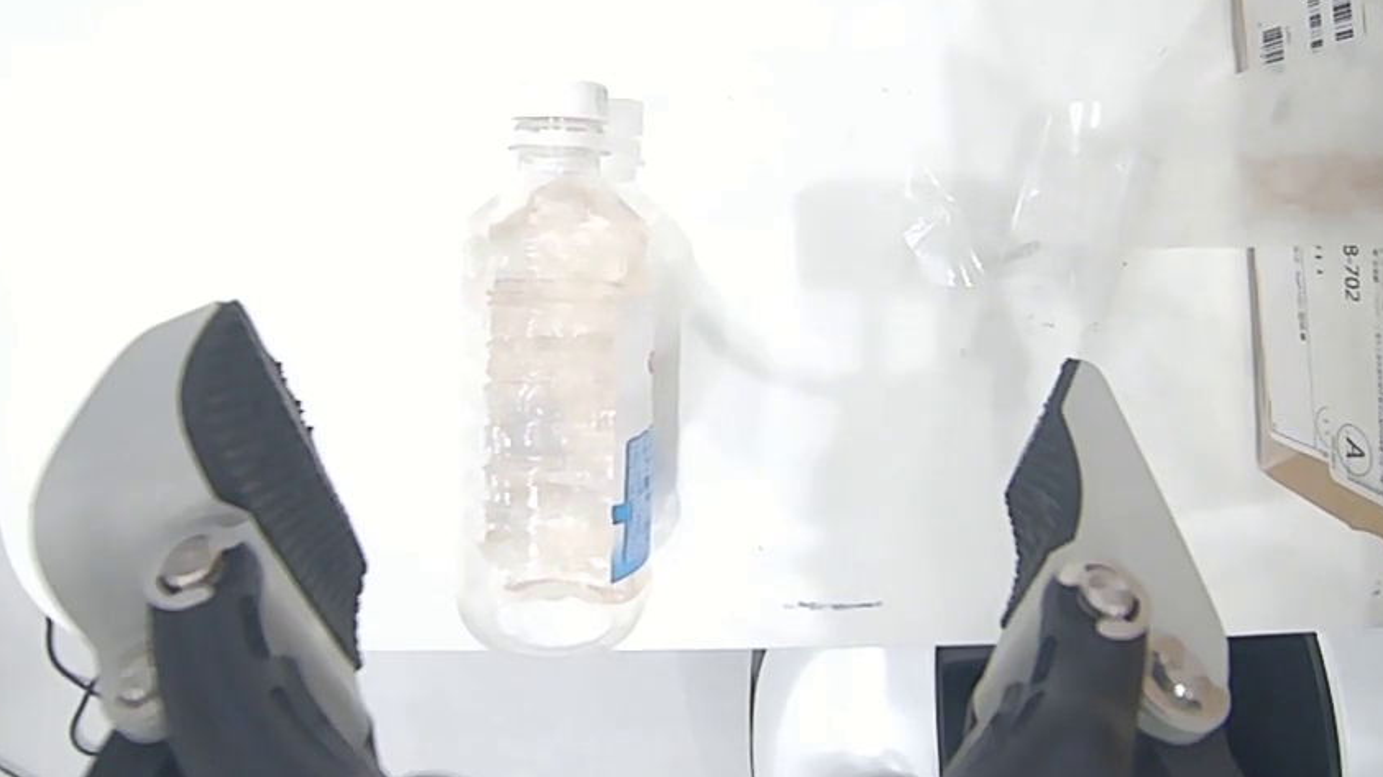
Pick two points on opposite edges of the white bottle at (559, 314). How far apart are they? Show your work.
True size ≈ 17.8 cm
Edge pixels: (554, 651), (563, 88)
Apparent size = √((563 − 554)² + (651 − 88)²) = 563 px
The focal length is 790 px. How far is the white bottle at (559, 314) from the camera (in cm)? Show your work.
Distance = focal length × true size / apparent size = 790 × 17.8 / 563 = 25.0 cm
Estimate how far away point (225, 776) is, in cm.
6.7
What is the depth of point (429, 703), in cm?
108.4
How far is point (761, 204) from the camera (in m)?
0.28
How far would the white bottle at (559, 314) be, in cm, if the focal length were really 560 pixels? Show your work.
Distance = focal length × true size / apparent size = 560 × 17.8 / 563 = 17.7 cm
